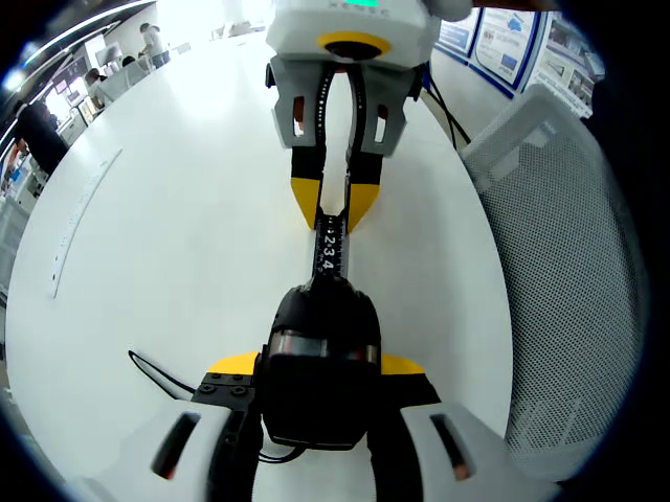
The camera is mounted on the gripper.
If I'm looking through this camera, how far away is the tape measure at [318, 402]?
6.0 cm
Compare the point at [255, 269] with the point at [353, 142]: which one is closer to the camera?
the point at [353, 142]
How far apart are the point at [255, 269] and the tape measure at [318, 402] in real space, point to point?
12.0 cm
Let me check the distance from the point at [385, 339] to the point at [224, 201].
18.2 cm
